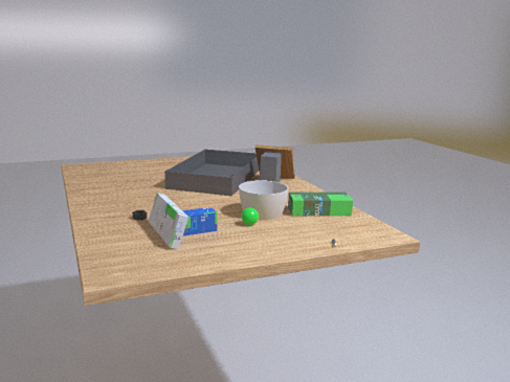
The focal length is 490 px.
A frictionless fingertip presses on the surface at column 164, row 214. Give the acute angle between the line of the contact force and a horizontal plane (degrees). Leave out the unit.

19

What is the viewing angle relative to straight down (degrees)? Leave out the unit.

73

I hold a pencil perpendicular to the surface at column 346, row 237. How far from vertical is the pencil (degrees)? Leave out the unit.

0

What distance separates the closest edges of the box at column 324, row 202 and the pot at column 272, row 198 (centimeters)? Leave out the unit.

1.4

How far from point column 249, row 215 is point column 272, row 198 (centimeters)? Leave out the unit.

7.8

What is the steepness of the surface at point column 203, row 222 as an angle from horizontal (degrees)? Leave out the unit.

90

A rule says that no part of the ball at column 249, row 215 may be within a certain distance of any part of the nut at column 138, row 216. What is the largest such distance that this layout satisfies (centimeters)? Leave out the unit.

24.2

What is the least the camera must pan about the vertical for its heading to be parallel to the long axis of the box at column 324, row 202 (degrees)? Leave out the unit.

83

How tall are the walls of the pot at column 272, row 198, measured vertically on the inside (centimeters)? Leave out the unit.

6.5

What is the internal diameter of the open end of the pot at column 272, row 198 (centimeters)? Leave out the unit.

12.4

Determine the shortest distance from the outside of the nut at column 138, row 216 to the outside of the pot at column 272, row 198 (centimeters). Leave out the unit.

24.2

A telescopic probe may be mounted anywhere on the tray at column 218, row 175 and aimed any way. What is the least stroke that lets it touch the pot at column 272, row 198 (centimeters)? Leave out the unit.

10.9

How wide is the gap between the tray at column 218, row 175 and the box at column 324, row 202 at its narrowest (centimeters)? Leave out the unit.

18.4

